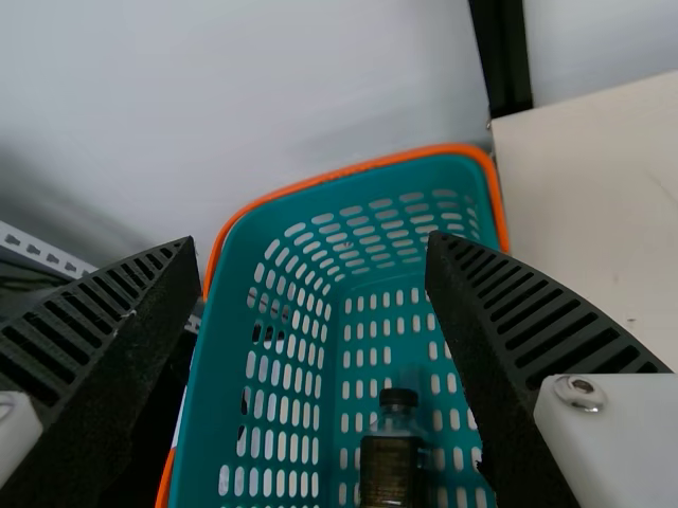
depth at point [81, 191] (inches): 25.5
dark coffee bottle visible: True.
